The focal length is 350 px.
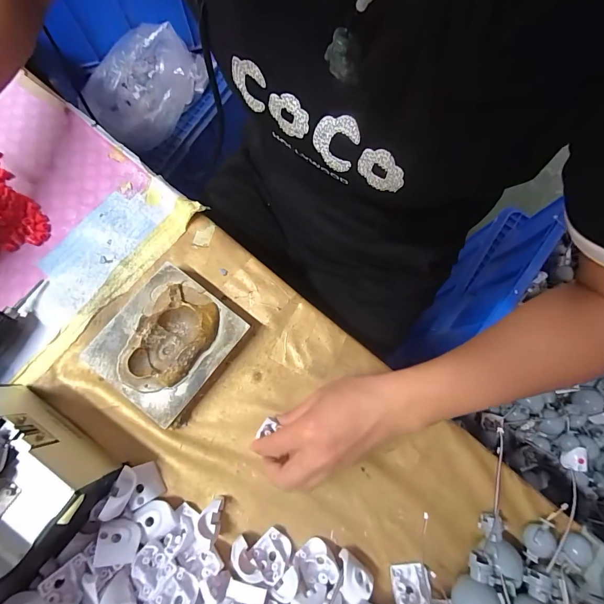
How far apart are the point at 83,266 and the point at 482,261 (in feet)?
2.488

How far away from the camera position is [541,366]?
24.4 cm

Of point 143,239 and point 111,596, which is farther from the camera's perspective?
point 143,239

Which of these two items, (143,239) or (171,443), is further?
(143,239)

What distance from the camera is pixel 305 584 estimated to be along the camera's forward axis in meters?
0.289

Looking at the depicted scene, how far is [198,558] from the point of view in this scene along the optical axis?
0.296 m

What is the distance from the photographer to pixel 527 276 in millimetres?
529

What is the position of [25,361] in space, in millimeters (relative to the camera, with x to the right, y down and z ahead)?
(-263, 56, 330)

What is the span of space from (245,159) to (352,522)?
422mm

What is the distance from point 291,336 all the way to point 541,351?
0.673 feet

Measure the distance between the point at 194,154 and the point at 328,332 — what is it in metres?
0.685

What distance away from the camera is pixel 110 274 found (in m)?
0.349

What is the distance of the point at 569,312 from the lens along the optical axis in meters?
0.249

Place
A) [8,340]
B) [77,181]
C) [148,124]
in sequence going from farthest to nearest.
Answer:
[148,124], [77,181], [8,340]

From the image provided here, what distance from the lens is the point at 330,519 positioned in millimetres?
312

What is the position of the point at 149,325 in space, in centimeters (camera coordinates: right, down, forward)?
(-13.5, 2.1, 30.9)

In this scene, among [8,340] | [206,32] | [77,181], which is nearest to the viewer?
[206,32]

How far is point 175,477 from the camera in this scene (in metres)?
0.313

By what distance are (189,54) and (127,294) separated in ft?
2.665

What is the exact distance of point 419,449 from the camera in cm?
32.8

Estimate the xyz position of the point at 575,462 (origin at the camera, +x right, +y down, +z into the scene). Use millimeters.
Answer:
(376, 221, 478)
